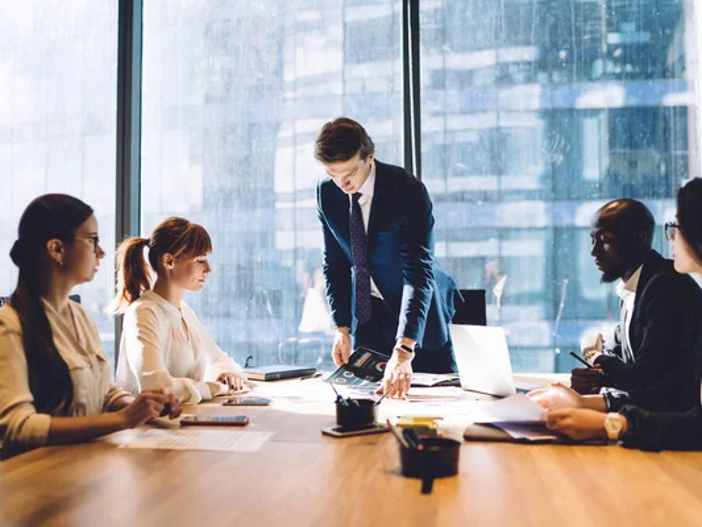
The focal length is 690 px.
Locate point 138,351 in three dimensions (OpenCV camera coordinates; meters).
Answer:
(-0.64, 0.26, 2.06)

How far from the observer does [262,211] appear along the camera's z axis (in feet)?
13.1

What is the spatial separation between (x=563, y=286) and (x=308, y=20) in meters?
2.07

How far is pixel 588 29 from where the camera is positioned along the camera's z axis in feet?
12.3

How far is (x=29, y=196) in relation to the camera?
12.8 feet

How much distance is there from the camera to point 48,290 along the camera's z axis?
1699mm

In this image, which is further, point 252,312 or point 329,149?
point 252,312

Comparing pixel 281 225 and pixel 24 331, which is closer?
pixel 24 331

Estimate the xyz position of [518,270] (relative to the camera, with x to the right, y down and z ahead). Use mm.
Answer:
(918, 40, 3787)

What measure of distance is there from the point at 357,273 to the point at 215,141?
166 centimetres

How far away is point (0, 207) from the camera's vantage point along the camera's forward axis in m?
3.87

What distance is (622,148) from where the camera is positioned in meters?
3.73

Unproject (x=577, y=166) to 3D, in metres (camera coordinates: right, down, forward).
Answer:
(1.22, -0.52, 3.74)

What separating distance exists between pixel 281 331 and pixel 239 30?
5.78ft

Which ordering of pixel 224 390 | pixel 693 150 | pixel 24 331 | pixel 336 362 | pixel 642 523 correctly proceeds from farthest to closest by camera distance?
pixel 693 150
pixel 336 362
pixel 224 390
pixel 24 331
pixel 642 523

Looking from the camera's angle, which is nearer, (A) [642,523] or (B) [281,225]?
(A) [642,523]

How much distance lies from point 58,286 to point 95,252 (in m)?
0.13

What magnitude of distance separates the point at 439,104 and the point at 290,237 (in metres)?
1.12

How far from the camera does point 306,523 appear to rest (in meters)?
1.05

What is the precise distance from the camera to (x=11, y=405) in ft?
4.81

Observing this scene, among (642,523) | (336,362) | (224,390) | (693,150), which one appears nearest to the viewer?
(642,523)

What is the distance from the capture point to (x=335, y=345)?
8.76 feet

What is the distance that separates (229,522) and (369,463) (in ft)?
1.34
